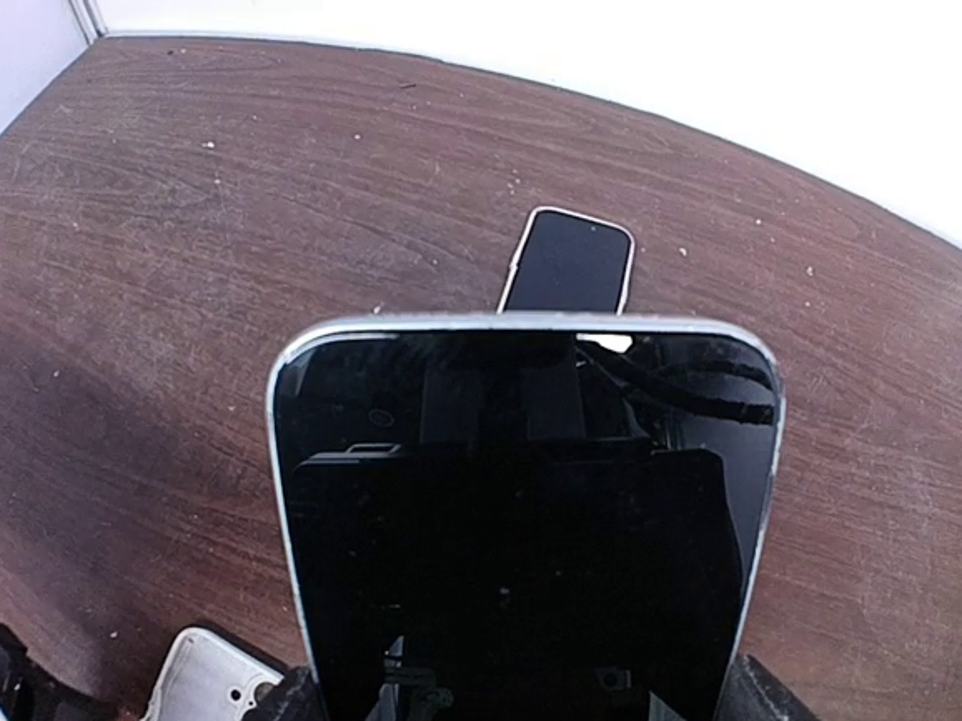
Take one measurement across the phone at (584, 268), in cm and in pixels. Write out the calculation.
True size ≈ 7.8 cm
Endpoints: (513, 256), (628, 276)
Size in the image = √((628 − 513)² + (276 − 256)²) = 117 px
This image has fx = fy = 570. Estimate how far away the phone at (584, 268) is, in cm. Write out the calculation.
Depth = focal length × true size ÷ size in the image = 570 × 7.8 ÷ 117 = 38.0 cm
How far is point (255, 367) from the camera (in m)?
0.334
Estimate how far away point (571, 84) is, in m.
0.478
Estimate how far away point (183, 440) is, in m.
0.309
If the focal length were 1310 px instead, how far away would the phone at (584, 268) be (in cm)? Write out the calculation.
Depth = focal length × true size ÷ size in the image = 1310 × 7.8 ÷ 117 = 87.3 cm
